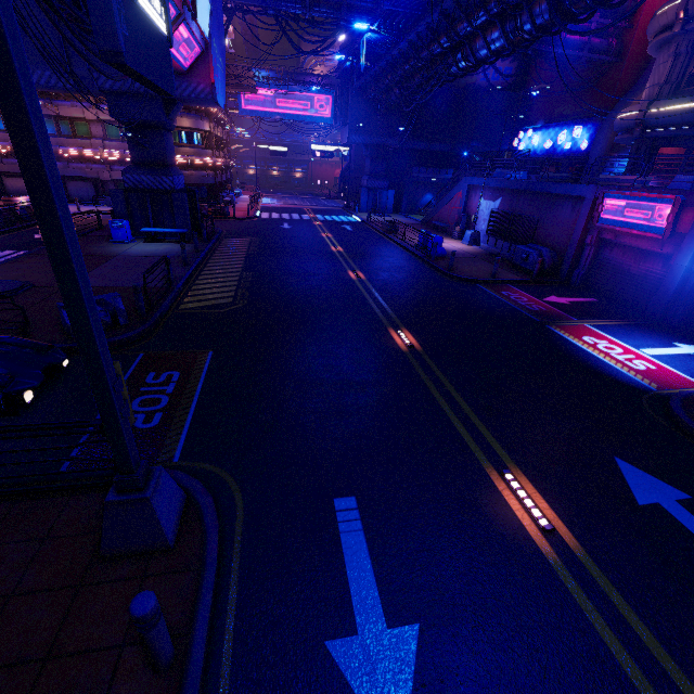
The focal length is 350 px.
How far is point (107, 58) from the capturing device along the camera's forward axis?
4223 mm

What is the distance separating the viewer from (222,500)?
5516mm

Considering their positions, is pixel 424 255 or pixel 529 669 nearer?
pixel 529 669

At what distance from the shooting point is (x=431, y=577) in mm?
4668

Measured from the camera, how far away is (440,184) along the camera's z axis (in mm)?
42219

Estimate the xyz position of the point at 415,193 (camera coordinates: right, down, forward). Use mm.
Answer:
(8365, -18641, 42156)

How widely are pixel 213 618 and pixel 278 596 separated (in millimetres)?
763

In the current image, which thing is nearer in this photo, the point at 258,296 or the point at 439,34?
the point at 258,296

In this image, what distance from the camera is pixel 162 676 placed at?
11.4ft

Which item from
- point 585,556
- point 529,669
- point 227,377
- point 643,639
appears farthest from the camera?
point 227,377

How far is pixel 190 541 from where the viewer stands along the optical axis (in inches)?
185

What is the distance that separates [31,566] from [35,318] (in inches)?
355

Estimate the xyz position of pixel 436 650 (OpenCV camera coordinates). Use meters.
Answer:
(1.02, 3.46, 3.96)

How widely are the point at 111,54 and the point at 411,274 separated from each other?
1560cm

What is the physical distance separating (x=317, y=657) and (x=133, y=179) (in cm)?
2413

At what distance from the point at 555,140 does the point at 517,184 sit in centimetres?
1967

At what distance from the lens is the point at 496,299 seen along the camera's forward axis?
1560 cm

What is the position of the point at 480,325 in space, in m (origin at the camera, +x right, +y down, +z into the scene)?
(4.91, -0.78, 12.73)

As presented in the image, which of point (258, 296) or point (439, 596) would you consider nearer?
point (439, 596)

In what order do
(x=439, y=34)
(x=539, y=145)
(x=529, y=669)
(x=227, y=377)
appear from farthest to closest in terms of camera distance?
(x=539, y=145)
(x=439, y=34)
(x=227, y=377)
(x=529, y=669)

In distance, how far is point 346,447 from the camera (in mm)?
6746

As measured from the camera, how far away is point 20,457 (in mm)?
6020

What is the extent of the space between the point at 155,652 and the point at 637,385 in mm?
11825
